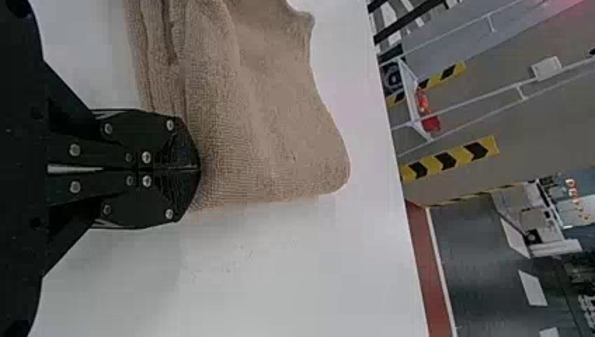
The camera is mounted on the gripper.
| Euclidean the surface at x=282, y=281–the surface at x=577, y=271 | 1427 cm |
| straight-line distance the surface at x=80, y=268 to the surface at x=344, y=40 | 49 cm |
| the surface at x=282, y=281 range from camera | 25 cm |
